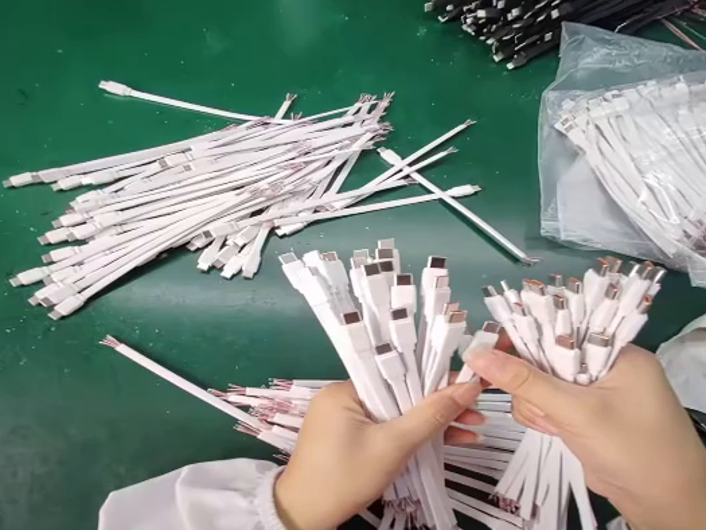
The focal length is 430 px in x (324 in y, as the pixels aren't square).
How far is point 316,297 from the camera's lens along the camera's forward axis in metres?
0.20

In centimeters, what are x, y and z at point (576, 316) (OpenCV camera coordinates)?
(9.4, 2.9, 17.9)

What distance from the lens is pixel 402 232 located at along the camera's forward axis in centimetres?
37.0

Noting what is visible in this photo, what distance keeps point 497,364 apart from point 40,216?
369 millimetres

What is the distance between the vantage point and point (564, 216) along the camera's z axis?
380 millimetres

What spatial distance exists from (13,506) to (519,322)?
326mm

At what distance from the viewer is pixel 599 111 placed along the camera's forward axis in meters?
0.43

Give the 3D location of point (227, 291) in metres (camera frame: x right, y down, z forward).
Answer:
(-0.095, 0.027, 0.323)

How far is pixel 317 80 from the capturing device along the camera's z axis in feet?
1.55

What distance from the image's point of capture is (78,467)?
23.6 cm

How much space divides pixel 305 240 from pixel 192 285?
0.10 metres

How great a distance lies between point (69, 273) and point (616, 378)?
1.170 ft

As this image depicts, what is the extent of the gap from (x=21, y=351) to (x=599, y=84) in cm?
59.2

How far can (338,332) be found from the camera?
0.614ft

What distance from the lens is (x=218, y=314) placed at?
309 mm

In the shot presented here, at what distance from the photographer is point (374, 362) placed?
0.18 m

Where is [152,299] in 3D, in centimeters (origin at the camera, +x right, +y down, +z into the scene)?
(-14.9, 3.4, 31.2)

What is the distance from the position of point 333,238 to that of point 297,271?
161 mm
